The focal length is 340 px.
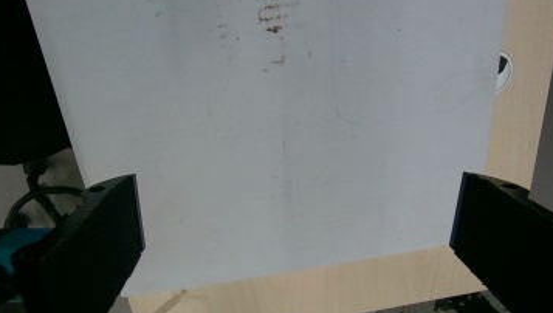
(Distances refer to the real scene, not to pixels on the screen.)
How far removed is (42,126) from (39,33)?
145mm

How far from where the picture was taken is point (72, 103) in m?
0.348

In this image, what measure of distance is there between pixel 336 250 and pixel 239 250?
136 millimetres

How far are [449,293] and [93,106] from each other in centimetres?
58.7

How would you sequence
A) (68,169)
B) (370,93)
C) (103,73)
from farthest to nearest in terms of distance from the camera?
(68,169) > (370,93) > (103,73)

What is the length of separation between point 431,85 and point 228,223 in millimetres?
302

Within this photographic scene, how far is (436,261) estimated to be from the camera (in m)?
0.525

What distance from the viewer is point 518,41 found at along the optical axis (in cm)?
43.9

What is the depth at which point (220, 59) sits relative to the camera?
0.364 meters

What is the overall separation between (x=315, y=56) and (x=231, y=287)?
1.097ft

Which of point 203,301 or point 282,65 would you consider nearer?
point 282,65

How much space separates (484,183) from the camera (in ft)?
0.309

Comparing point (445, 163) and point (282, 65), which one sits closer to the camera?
point (282, 65)

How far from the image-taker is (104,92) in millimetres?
352

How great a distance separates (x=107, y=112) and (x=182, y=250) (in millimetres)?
194

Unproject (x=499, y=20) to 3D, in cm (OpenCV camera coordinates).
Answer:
(26.0, -15.8, 40.8)

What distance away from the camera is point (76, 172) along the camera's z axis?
39.20 inches

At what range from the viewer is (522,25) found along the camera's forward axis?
1.421 feet

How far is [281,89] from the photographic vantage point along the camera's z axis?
386mm

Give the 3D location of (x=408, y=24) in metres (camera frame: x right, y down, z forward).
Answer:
(0.148, -0.149, 0.389)

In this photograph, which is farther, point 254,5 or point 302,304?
point 302,304

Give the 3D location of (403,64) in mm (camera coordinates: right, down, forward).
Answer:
(148, -107, 403)

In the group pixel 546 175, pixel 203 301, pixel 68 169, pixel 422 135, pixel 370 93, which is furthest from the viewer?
pixel 546 175
